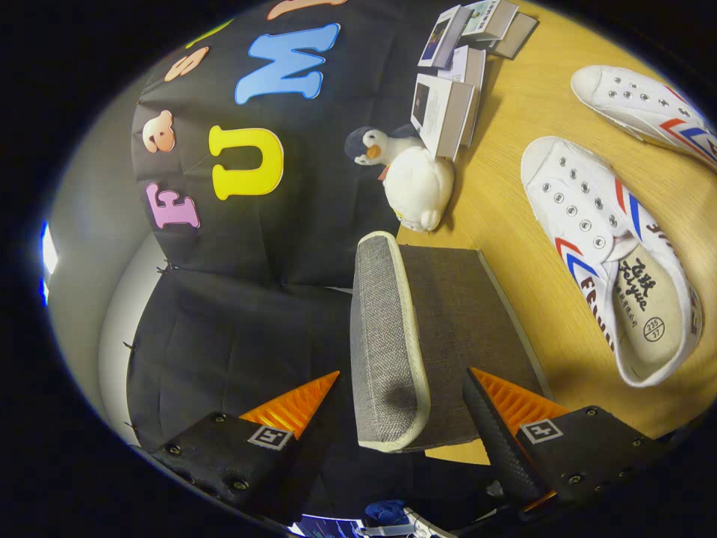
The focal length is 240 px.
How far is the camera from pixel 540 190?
146 mm

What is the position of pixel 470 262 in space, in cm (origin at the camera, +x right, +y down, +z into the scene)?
(14.9, -1.1, 30.2)

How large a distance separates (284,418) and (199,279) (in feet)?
4.150

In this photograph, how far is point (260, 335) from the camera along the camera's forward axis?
3.124 ft

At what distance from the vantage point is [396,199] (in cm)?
45.5

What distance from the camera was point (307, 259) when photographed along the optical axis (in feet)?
3.612

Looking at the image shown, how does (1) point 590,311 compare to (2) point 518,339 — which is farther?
(2) point 518,339

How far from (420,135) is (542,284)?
0.418 m

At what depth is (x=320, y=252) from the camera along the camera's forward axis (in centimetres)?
106.3

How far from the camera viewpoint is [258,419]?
0.086 metres

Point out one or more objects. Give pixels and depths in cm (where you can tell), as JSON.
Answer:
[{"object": "bench", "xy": [552, 104]}, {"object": "toy penguin", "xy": [411, 175], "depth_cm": 40.6}, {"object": "storage box", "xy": [440, 329], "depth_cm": 21.3}]

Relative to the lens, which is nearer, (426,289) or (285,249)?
(426,289)

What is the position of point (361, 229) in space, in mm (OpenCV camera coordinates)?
(10, -179, 951)

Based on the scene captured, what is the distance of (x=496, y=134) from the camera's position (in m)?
0.268

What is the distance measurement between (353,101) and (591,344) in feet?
2.640

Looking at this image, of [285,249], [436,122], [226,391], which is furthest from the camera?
[285,249]

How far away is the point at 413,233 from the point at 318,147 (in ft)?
1.453

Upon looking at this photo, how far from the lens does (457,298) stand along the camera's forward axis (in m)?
0.246
